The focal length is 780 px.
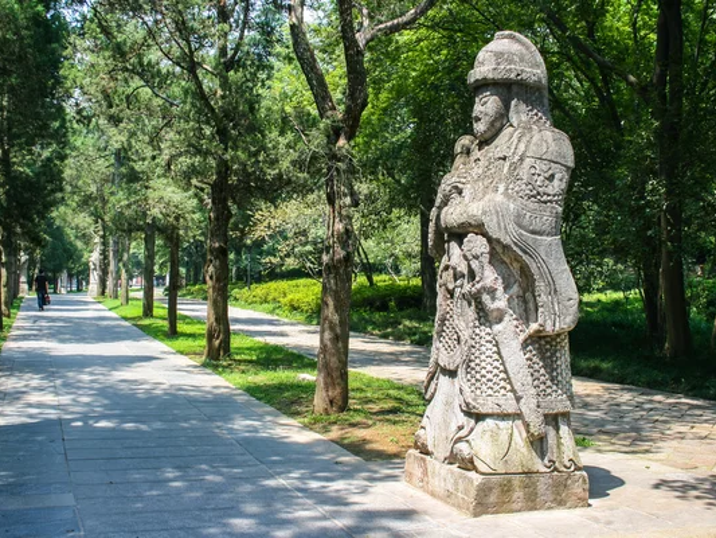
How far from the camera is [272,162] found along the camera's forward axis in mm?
13085

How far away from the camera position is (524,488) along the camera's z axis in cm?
549

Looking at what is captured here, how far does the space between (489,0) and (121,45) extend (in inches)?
288

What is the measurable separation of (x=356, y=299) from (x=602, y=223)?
50.4ft

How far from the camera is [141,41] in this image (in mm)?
13692

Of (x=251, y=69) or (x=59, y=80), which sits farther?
(x=59, y=80)

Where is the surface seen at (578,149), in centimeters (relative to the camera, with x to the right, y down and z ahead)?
(456, -246, 1618)

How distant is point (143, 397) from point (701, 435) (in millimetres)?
7265

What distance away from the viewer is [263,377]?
1338 cm

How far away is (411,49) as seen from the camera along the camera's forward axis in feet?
62.8

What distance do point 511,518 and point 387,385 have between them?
7.27 meters

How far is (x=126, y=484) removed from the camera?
622cm

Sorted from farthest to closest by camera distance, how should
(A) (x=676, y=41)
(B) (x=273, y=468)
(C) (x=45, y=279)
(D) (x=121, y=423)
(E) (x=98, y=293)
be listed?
(E) (x=98, y=293) → (C) (x=45, y=279) → (A) (x=676, y=41) → (D) (x=121, y=423) → (B) (x=273, y=468)

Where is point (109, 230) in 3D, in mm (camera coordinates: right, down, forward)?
(-8449, -1301, 26555)

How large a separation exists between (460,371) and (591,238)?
31.4ft

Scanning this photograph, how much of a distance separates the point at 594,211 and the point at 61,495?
11.4m

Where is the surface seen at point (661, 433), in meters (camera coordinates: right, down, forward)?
(3.58, 1.94, 9.21)

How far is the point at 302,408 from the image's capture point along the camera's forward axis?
10.3m

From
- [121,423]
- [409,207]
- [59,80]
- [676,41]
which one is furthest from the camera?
[409,207]

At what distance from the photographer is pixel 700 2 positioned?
53.8ft

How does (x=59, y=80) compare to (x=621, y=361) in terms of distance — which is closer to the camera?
(x=621, y=361)

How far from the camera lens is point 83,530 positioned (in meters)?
5.03

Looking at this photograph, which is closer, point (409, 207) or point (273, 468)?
point (273, 468)
